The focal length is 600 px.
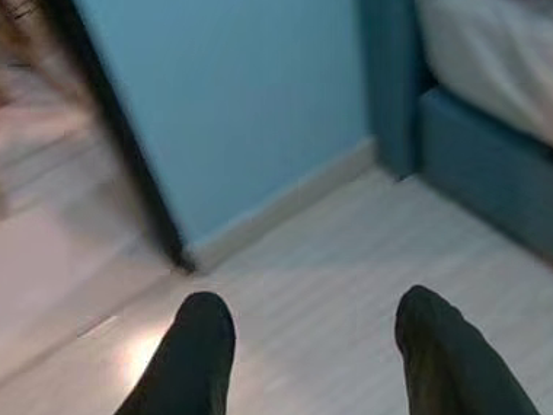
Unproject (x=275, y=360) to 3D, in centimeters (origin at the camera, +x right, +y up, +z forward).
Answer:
(-0.1, -24.3, 93.1)

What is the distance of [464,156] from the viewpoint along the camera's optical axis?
0.962 metres

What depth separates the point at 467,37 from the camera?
2.732ft

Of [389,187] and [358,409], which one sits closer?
[358,409]

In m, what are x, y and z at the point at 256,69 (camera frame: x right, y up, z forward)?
(-0.030, 0.212, 0.930)

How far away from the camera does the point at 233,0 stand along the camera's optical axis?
0.848 meters

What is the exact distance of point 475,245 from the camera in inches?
39.94

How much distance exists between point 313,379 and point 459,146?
43.6 cm

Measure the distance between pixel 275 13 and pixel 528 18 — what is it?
0.352m

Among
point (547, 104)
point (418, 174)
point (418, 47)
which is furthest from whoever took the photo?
point (418, 174)

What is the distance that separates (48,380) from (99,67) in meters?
0.537

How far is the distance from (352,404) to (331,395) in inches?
1.39

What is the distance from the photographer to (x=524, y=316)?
2.967 feet

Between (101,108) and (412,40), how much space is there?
48.0 cm

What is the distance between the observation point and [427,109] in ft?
3.199

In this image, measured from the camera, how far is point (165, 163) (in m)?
0.928

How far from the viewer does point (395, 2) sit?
90.1 centimetres

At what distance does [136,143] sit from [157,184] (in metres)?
0.086

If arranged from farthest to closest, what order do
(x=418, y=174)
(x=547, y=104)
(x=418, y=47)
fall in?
(x=418, y=174)
(x=418, y=47)
(x=547, y=104)

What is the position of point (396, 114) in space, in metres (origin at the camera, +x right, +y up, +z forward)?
(0.206, 0.159, 1.032)

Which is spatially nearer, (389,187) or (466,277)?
(466,277)

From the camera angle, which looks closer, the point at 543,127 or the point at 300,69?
the point at 543,127

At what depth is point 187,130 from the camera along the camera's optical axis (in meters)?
0.918
